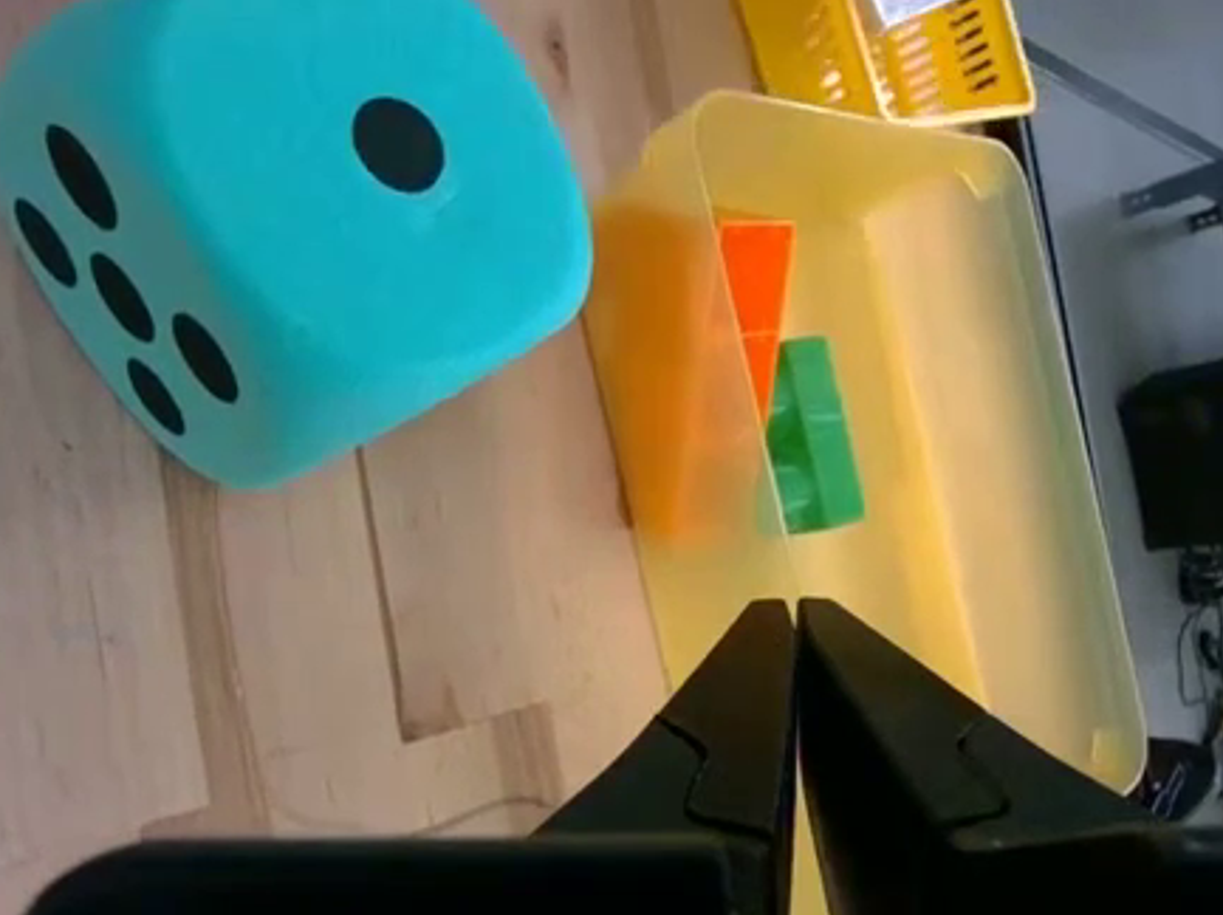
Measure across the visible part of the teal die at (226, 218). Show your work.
Physical size ≈ 10.5 cm
Edge pixels: (54, 310), (521, 63)
Apparent size = √((521 − 54)² + (310 − 63)²) = 528 px
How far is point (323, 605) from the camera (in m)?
0.221
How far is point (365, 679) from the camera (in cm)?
22.5
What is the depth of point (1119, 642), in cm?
36.5
